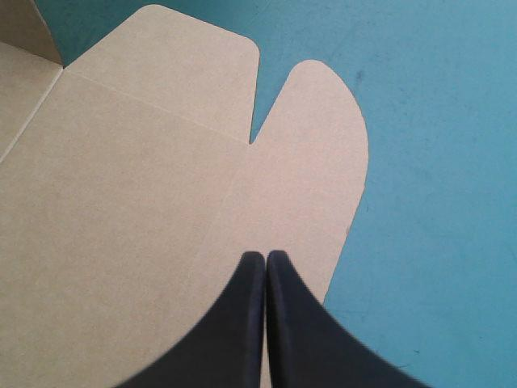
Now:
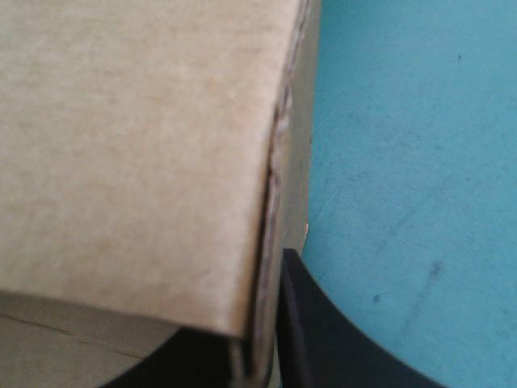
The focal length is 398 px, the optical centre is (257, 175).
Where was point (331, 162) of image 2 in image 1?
[281, 24]
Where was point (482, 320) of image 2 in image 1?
[390, 97]
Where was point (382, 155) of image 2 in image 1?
[314, 15]
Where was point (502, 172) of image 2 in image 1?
[387, 15]
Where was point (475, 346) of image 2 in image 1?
[389, 111]
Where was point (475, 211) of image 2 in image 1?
[376, 39]
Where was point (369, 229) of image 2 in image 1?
[315, 60]
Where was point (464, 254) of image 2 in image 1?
[374, 64]
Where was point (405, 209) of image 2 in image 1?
[335, 45]
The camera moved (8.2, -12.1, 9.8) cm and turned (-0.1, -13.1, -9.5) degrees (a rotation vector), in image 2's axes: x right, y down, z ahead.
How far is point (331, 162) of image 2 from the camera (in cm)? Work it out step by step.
Match in image 1: (281, 24)
Lens distortion: small
Without the rotation = (281, 24) rotated by (0.1, 13.1, 9.5) degrees = (401, 30)
Disparity in y = 30 - 162 = -132 px
Pixels from centre = 30 - 175 = -145 px
Depth = (focal length * move down - pixels from centre * move ahead) / disparity = (398 * (-12.1) - (-145) * 9.8) / (-132) = (-4815.8 - (-1421)) / (-132) = -3394.8 / (-132) = 25.7 cm
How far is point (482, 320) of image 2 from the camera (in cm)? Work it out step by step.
Match in image 1: (390, 97)
Lens distortion: small
Without the rotation = (390, 97) rotated by (0.1, 13.1, 9.5) degrees = (514, 121)
Disparity in y = 121 - 320 = -199 px
Pixels from centre = 121 - 175 = -54 px
Depth = (focal length * move down - pixels from centre * move ahead) / disparity = (398 * (-12.1) - (-54) * 9.8) / (-199) = (-4815.8 - (-529.2)) / (-199) = -4286.6 / (-199) = 21.5 cm
